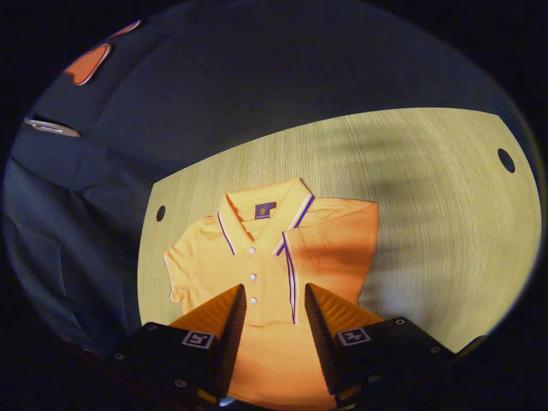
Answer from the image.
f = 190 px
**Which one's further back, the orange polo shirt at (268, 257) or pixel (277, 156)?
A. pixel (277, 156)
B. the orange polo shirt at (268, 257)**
A

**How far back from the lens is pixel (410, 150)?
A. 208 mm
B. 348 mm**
A

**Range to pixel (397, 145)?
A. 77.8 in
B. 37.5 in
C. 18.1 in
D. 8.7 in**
D

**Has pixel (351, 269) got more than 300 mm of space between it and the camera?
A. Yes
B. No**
B

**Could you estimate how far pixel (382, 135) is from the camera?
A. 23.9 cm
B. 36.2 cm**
A

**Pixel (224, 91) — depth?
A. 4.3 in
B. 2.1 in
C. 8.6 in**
C

